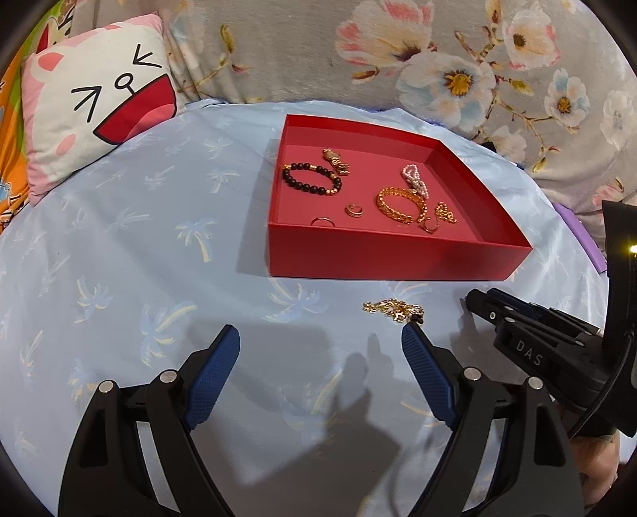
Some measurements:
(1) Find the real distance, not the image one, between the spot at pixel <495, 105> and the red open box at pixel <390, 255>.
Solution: That's roughly 52.5 cm.
